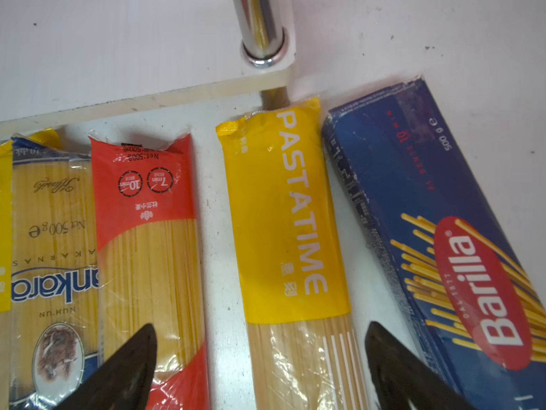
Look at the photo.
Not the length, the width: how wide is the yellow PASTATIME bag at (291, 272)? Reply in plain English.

I'd put it at 0.080 metres.

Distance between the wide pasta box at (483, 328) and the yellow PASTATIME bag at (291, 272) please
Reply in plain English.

Somewhere around 0.113 metres.

